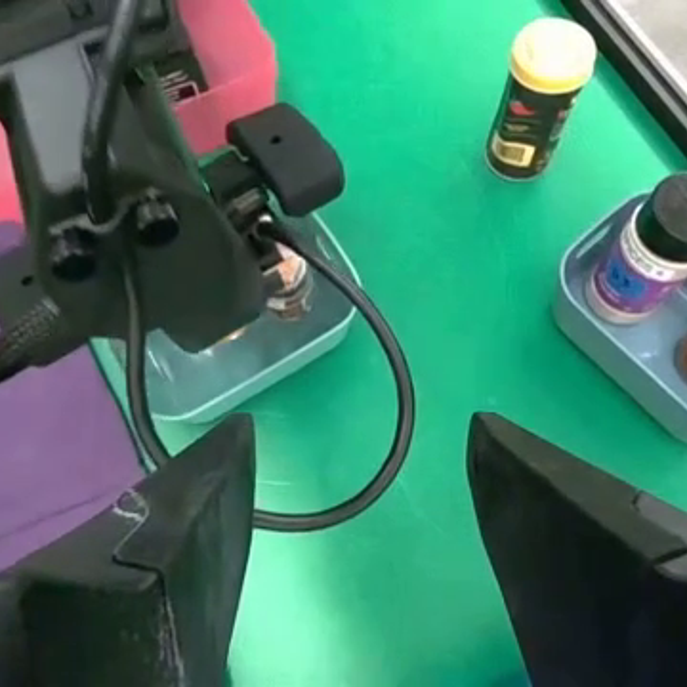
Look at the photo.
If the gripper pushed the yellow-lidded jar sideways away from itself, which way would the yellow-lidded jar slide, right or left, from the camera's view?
right
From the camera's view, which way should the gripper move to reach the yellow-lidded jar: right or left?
right
